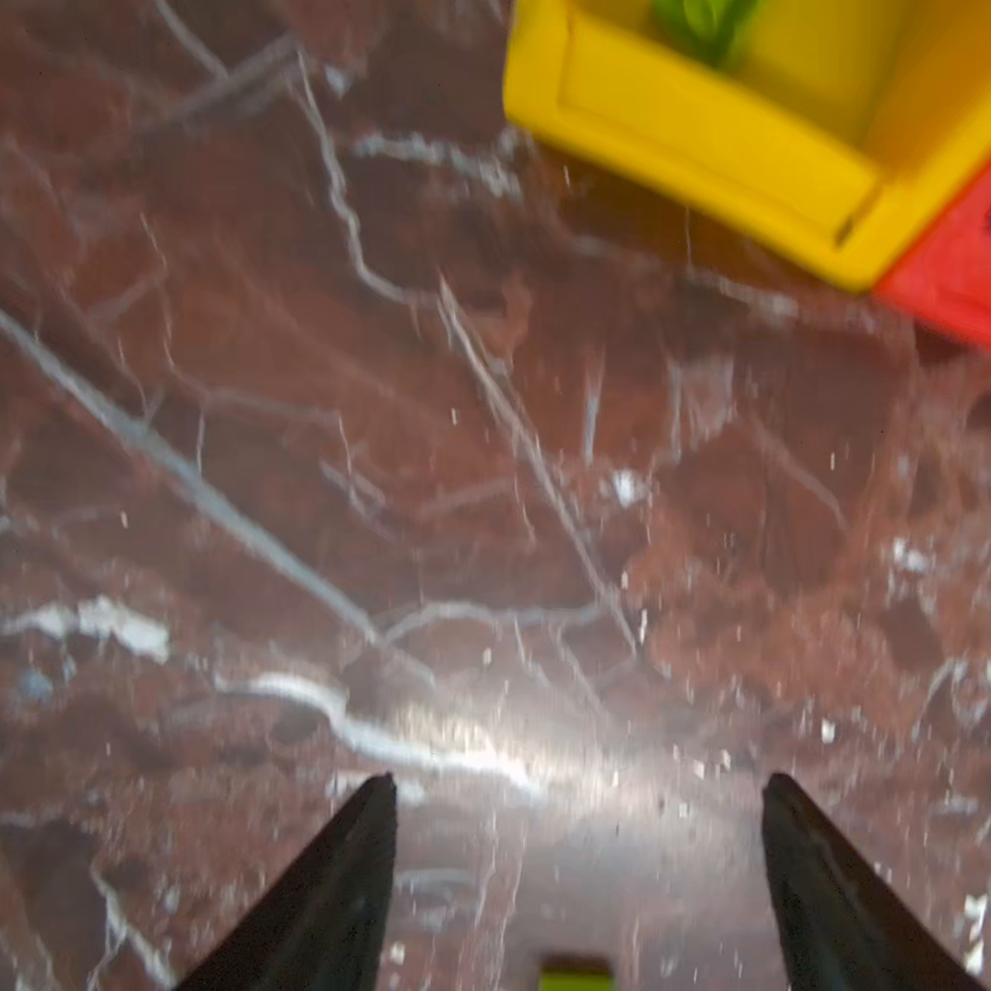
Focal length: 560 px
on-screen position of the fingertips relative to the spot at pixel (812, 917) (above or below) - above
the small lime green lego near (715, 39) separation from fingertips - 21 centimeters
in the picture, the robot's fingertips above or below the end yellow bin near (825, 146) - below
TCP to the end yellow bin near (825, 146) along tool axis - 11 centimeters
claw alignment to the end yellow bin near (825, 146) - 7 centimeters to the right; 10 centimeters up
